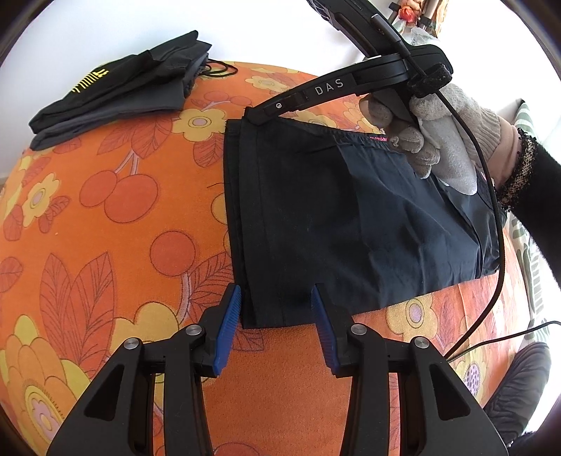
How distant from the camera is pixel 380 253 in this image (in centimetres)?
15.4

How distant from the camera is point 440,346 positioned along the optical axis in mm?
130

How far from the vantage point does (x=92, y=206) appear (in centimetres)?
12.3

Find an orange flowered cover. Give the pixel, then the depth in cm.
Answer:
(116, 225), 12.2 cm

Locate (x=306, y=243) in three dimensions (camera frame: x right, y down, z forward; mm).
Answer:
(21, 7, 145)

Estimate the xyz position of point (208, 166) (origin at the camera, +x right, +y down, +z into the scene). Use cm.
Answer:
(-5.6, -5.5, 16.5)

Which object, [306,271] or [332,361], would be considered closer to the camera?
[332,361]

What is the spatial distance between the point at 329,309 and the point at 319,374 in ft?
0.170

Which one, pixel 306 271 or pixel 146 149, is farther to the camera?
pixel 146 149

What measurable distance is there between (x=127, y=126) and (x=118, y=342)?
213 millimetres

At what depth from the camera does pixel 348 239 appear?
0.153 metres

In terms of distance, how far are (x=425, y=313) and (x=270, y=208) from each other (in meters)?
0.159

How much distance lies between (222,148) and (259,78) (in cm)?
20.9

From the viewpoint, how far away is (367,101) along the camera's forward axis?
0.113m

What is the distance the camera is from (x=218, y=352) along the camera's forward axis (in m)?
0.068

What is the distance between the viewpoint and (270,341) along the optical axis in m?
0.112

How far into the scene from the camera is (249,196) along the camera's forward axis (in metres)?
0.152

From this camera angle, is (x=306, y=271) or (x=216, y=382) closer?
(x=216, y=382)
